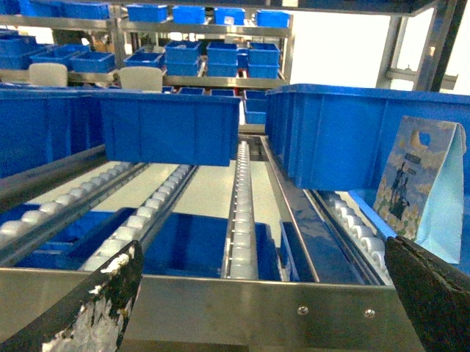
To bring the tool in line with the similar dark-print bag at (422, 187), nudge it right.
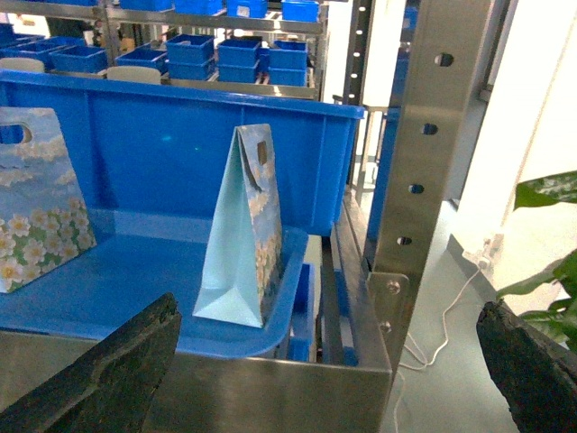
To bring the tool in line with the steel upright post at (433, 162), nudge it right.
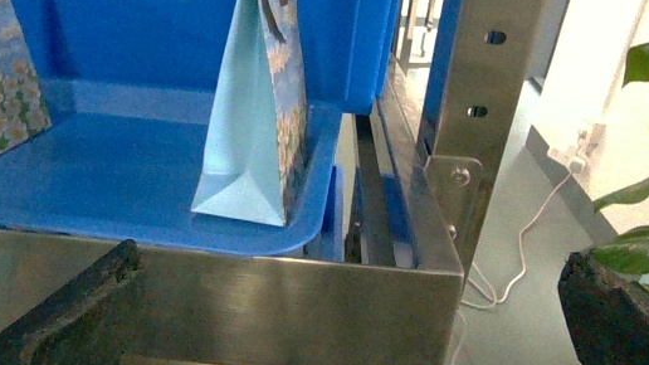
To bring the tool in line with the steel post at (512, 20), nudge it right.
